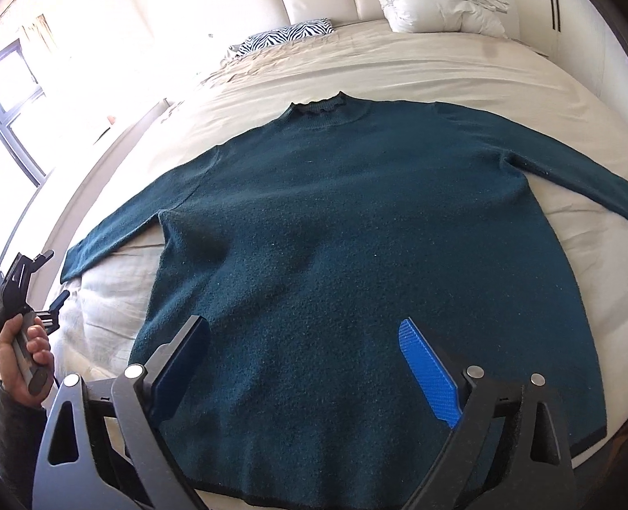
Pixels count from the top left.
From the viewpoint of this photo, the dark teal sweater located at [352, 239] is 26.6 cm away.
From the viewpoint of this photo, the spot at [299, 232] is 28.5 cm away.
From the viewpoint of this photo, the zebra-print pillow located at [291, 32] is 110.1 cm away.
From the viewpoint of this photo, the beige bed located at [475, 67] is 47.2 cm away.
